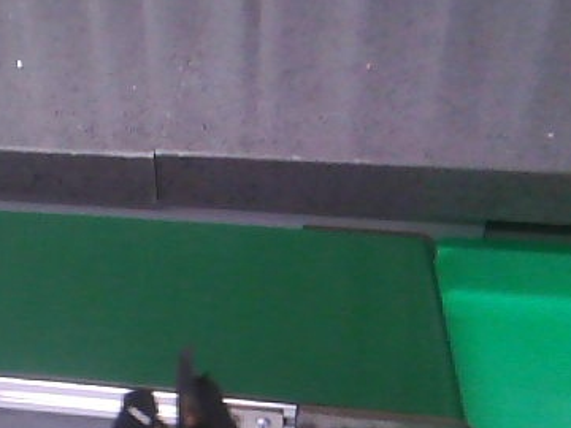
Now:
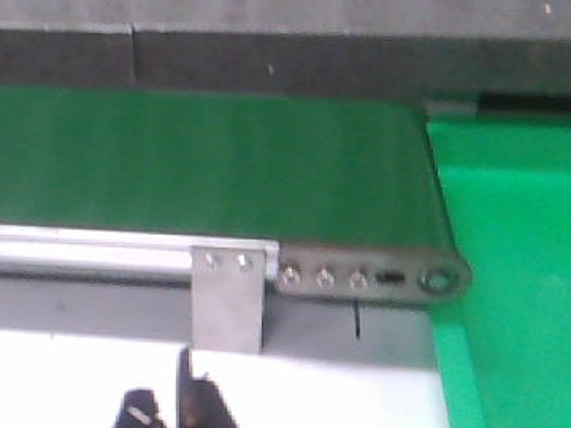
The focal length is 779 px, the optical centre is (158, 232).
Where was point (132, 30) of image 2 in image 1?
[153, 156]
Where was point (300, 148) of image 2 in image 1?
[314, 291]
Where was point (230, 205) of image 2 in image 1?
[248, 358]
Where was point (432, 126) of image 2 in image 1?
[441, 252]
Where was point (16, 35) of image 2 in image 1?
[43, 159]
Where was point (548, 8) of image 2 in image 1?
[550, 134]
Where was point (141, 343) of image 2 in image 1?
out of view
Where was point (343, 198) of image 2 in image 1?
[355, 352]
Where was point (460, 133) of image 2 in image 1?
[468, 255]
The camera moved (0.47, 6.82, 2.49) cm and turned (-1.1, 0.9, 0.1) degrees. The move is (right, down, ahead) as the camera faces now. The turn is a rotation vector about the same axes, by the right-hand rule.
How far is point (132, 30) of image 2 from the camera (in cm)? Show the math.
Same point in image 1: (153, 156)
Lens distortion: small
Without the rotation = (153, 156) rotated by (1.1, -0.9, -0.1) degrees = (141, 141)
Shift in y = 141 - 30 = 111 px
Pixels from centre = 141 - 232 = -91 px
Depth = (focal length * move down - pixels from centre * move ahead) / shift = (779 * 6.82 - (-91) * 2.49) / 111 = (5312.78 - (-226.59)) / 111 = 5539.37 / 111 = 49.9 cm
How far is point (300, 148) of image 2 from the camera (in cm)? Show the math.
Same point in image 1: (314, 291)
Lens distortion: small
Without the rotation = (314, 291) rotated by (1.1, -0.9, -0.1) degrees = (301, 276)
Shift in y = 276 - 148 = 128 px
Pixels from centre = 276 - 232 = 44 px
Depth = (focal length * move down - pixels from centre * move ahead) / shift = (779 * 6.82 - 44 * 2.49) / 128 = (5312.78 - 109.56) / 128 = 5203.22 / 128 = 40.7 cm
